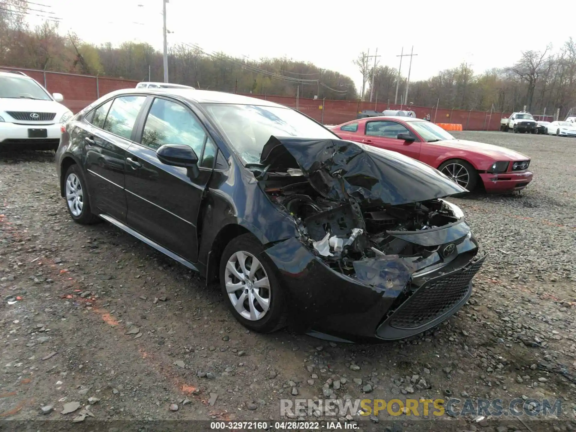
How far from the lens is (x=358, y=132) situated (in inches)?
348

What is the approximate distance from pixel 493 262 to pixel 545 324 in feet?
4.09

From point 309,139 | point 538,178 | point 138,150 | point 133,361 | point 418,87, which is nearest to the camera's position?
point 133,361

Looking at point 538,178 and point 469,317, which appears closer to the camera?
point 469,317

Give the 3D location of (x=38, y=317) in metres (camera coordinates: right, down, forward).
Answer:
(-1.82, 0.74, 2.85)

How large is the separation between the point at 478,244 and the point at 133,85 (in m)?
24.1

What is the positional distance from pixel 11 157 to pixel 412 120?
849 centimetres

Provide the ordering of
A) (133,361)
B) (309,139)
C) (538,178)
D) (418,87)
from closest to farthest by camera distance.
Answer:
(133,361) < (309,139) < (538,178) < (418,87)

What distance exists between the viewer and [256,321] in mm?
2725

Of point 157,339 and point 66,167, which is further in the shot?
point 66,167

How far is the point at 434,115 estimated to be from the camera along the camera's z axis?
42.1 metres

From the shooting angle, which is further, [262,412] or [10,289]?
[10,289]

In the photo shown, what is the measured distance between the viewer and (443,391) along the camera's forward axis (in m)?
2.40

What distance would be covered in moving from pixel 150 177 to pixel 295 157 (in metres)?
1.36

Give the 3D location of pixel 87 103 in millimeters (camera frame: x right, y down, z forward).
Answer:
(-11026, -6184, 21469)

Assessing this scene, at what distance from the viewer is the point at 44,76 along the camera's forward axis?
63.5 feet

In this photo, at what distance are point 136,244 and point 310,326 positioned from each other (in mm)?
2504

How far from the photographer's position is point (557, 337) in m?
2.98

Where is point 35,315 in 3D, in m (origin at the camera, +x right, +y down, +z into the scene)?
(-1.86, 0.73, 2.88)

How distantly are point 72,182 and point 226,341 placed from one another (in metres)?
3.09

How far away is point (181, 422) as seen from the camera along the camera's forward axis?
208 centimetres

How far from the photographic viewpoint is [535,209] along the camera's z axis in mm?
6824

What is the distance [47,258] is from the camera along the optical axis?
12.4ft
